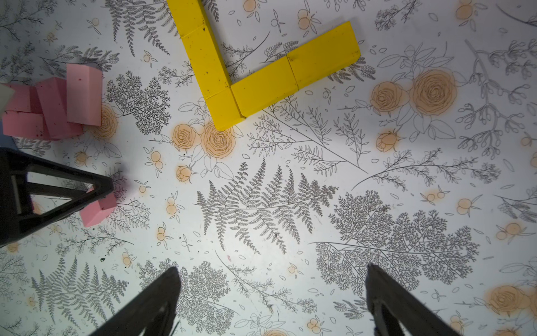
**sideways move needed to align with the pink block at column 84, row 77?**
Left: 210 mm

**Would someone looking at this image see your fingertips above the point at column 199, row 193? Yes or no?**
No

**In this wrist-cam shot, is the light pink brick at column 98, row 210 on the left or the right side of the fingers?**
Left

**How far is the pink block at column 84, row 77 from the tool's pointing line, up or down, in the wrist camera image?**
Up: 79 mm

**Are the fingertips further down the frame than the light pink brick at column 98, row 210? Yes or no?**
Yes

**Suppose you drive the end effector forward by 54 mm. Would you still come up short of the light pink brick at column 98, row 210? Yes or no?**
Yes

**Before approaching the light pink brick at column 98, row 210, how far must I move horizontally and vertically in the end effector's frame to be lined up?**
Left: 203 mm, then down: 50 mm

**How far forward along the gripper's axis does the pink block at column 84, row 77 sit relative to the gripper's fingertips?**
166 mm

